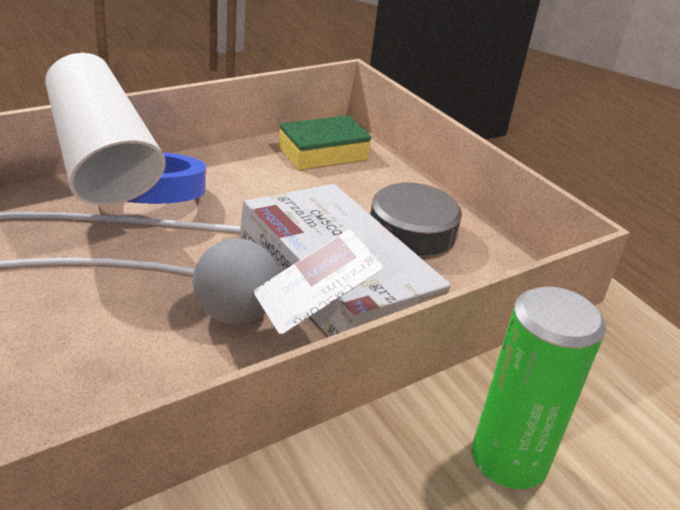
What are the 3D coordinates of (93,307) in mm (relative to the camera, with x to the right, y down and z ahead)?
(-194, 41, 599)

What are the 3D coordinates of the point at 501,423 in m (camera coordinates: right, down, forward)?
(0.101, 0.105, 0.473)

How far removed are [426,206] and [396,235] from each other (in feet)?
0.15

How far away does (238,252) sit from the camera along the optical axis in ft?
1.86

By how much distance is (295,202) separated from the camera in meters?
0.68

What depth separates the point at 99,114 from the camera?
0.61 meters

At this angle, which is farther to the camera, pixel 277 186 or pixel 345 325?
pixel 277 186

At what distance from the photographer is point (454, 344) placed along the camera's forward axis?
57.4cm

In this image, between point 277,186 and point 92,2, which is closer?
point 277,186

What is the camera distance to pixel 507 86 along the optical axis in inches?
96.31

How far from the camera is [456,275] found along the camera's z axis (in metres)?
0.68

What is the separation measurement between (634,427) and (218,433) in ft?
1.00

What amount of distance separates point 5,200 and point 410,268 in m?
0.38

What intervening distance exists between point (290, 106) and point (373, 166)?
0.402ft

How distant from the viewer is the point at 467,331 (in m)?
0.57

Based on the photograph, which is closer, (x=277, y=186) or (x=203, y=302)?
(x=203, y=302)

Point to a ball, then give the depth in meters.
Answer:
(233, 280), 0.558 meters

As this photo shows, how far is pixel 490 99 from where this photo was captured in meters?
2.44
